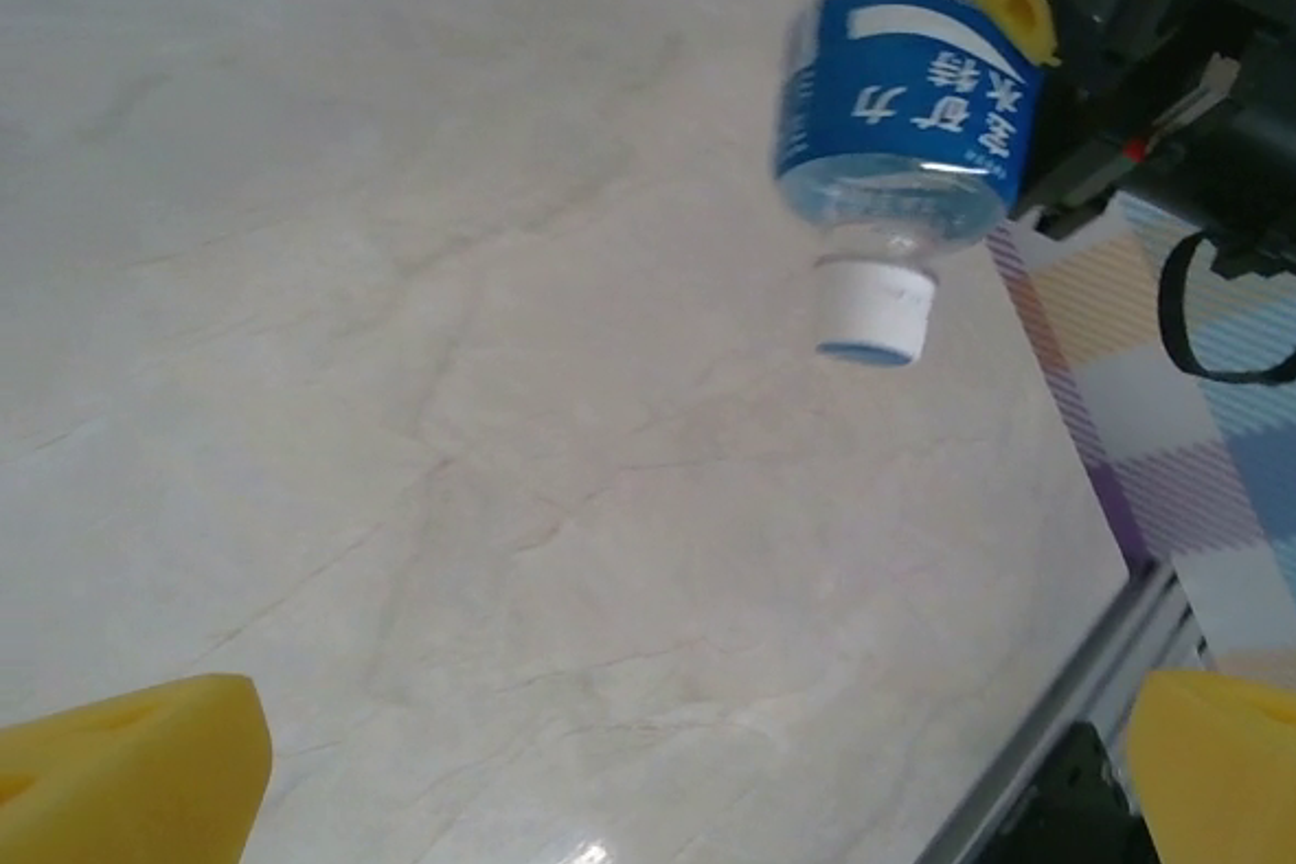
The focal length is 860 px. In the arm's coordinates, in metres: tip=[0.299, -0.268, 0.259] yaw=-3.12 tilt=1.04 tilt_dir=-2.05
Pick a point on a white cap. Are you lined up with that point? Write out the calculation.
White cap: pixel (878, 314)
Where the gripper would land if lowered straight down: (210, 748)
Error right in the image ≈ 0.091 m
Error up in the image ≈ 0.097 m
Image right, in the arm's axes = (cos(yaw), sin(yaw)) = (cos(-3.12), sin(-3.12)) = (-1.000, -0.022)
Image up, in the arm's axes = (-sin(yaw), cos(yaw)) = (0.022, -1.000)
Move = error right × image right + error up × image up = 0.091 × (-1.000, -0.022) + 0.097 × (0.022, -1.000) = (-0.089, -0.099) m
New position = tip + move = (0.299, -0.268) + (-0.089, -0.099) = (0.210, -0.367) m
Length of the move = √((-0.089)² + (-0.099)²) = 0.133 m
Lined up (within 0.02 m)? 0.133 ≥ 0.02, so no
